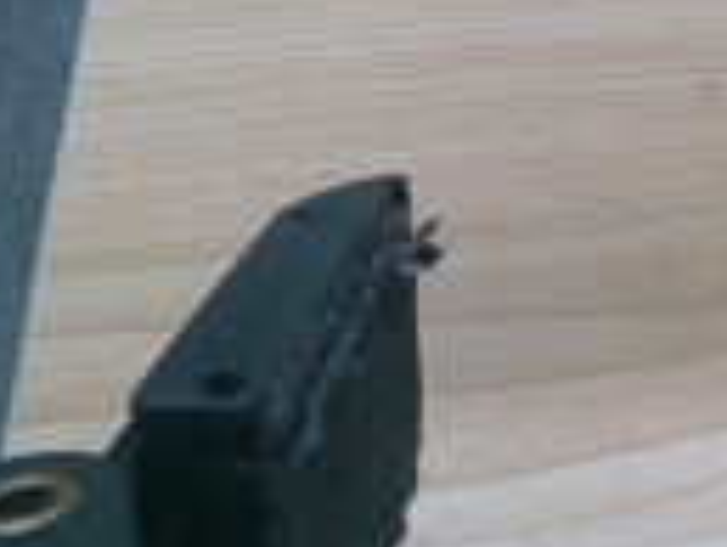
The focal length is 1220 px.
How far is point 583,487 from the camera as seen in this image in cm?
15.5

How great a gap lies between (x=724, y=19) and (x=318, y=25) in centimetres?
7.1

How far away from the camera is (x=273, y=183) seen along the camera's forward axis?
193 millimetres

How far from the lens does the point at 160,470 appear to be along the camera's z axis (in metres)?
0.073

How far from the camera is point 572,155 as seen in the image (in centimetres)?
19.0

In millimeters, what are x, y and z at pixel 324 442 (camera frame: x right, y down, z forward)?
(-2, 10, 78)

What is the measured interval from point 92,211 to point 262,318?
0.118 meters

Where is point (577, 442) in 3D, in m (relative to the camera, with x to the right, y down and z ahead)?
(0.028, 0.022, 0.159)

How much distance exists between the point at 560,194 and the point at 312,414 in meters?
0.115

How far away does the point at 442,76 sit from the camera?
204mm

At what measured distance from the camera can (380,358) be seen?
0.089 m

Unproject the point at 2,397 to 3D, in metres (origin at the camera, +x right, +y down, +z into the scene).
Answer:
(-0.236, 0.082, 0.898)

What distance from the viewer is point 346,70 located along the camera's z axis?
0.207m

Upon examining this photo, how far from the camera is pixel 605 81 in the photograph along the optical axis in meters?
0.200

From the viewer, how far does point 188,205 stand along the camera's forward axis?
19.2 centimetres
